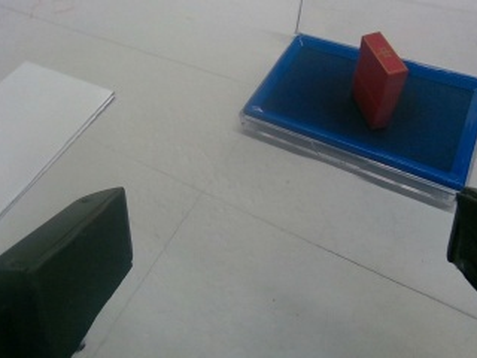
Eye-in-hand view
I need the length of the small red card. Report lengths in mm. The span of the small red card along its longest direction is 46 millimeters.
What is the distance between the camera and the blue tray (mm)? In camera coordinates, the blue tray has a depth of 209 millimeters.
